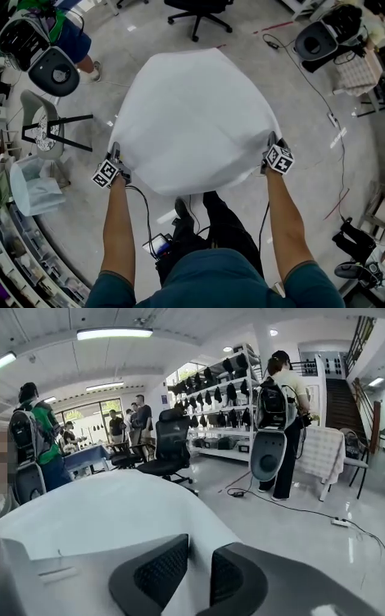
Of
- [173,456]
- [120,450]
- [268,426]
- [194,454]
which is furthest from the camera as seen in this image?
[194,454]

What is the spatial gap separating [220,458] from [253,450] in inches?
62.91

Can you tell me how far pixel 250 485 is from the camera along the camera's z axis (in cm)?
152.9

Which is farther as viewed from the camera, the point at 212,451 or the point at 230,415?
the point at 212,451

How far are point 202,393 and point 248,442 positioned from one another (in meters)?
1.29

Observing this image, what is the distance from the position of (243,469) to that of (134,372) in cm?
420.3

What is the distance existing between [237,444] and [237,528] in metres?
1.69

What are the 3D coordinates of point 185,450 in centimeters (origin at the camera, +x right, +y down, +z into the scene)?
(-8.4, -14.4, 149.4)

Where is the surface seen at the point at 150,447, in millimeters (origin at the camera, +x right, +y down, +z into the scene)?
(-851, -306, 2501)

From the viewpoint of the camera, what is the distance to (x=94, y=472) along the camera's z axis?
2.92 m

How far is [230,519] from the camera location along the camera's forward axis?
104.5 centimetres

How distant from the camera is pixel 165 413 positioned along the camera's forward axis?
169.1 cm

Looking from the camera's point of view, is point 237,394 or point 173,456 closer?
point 173,456

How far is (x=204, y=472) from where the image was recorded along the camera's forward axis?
211.8cm

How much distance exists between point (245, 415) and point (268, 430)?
0.91 m

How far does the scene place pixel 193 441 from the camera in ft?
10.68

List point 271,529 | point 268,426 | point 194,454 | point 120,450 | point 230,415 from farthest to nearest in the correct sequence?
1. point 194,454
2. point 120,450
3. point 230,415
4. point 268,426
5. point 271,529

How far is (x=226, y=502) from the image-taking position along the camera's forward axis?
1277 mm

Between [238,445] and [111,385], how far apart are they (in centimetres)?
421.1

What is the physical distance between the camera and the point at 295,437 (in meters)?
0.89

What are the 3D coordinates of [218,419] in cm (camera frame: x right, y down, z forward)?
(45.3, -75.3, 215.1)

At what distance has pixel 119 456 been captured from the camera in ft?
6.83

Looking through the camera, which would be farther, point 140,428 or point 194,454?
point 194,454
